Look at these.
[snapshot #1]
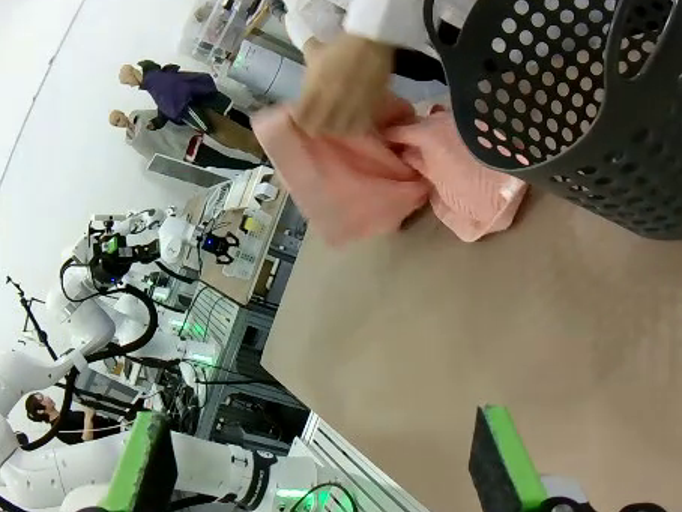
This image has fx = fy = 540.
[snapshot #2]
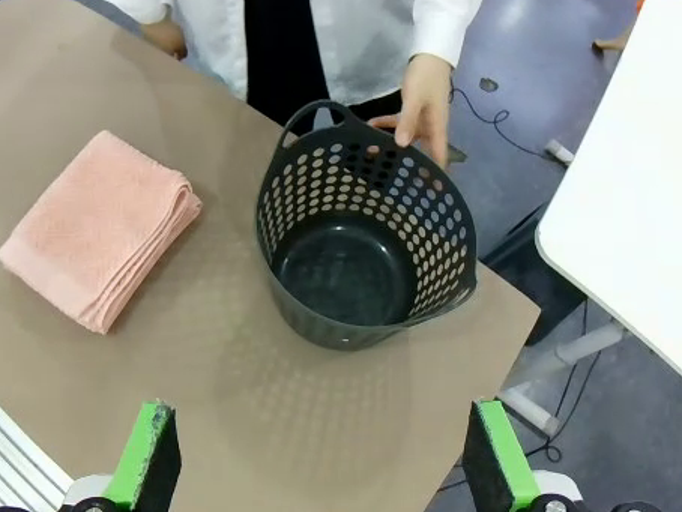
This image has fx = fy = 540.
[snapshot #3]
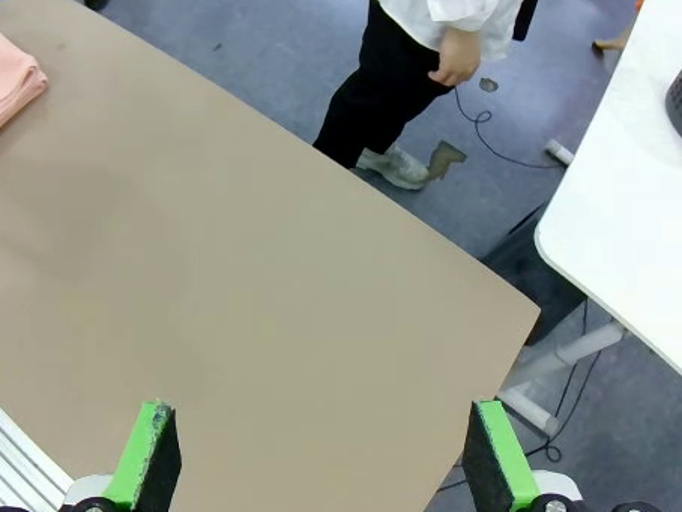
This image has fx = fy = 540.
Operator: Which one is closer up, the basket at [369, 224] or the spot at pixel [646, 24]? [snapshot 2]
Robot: The basket at [369, 224].
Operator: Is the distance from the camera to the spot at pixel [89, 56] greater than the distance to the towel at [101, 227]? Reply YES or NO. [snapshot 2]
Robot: YES.
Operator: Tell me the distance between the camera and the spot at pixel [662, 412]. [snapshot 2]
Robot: 176.8 cm.
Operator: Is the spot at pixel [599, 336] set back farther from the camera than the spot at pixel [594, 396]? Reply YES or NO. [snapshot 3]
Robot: NO.
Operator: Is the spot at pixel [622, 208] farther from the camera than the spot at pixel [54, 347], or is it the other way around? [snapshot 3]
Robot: The spot at pixel [622, 208].
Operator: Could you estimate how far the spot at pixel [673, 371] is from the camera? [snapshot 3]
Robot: 183.8 cm.
